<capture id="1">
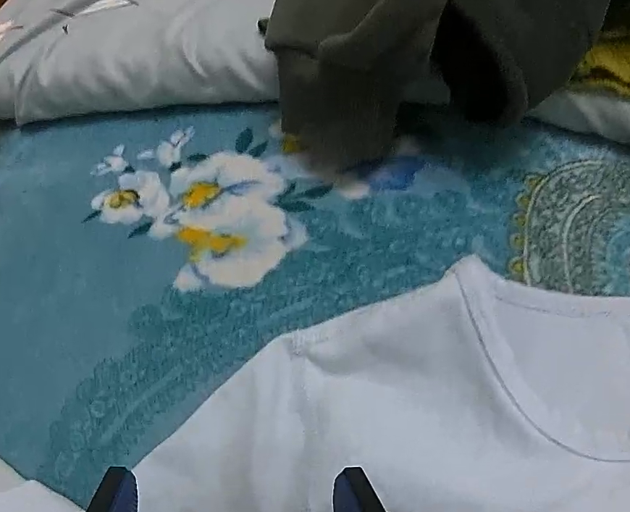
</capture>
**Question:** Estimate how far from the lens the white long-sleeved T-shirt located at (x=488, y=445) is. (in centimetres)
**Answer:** 15.6 cm or so.

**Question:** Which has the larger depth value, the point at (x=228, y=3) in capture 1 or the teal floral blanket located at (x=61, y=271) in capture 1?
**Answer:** The point at (x=228, y=3) in capture 1 is the more distant one.

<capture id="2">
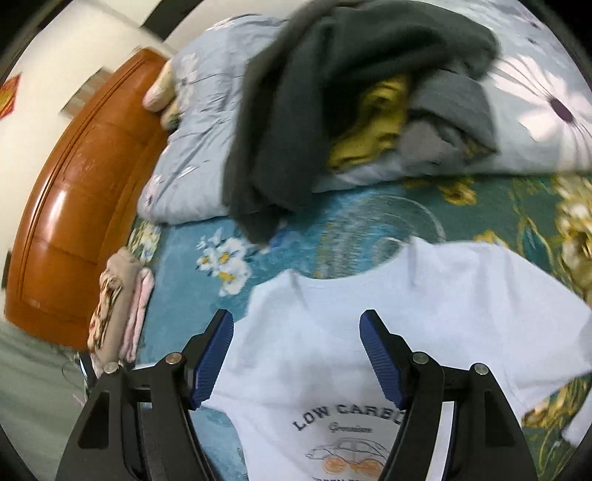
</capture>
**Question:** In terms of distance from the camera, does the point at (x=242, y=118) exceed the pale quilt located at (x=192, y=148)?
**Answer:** No

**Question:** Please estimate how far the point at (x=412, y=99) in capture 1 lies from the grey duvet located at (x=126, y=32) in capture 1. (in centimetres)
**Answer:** My estimate is 23.8 cm.

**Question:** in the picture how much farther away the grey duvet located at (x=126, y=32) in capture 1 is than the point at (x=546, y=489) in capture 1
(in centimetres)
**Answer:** My estimate is 17.9 cm.

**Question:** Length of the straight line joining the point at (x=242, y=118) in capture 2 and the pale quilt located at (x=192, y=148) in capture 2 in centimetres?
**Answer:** Around 40.2 cm, point to point.

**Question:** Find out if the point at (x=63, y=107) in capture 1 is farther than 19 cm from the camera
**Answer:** Yes

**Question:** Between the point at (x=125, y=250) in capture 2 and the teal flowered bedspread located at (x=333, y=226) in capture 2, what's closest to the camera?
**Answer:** The teal flowered bedspread located at (x=333, y=226) in capture 2.

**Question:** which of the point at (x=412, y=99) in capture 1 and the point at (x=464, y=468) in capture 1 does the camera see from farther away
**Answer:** The point at (x=412, y=99) in capture 1, it's more distant.

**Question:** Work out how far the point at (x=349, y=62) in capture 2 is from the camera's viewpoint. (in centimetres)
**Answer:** Depth: 14.1 cm.

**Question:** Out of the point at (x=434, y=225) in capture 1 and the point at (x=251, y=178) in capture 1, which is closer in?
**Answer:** It looks like the point at (x=434, y=225) in capture 1 is nearer.

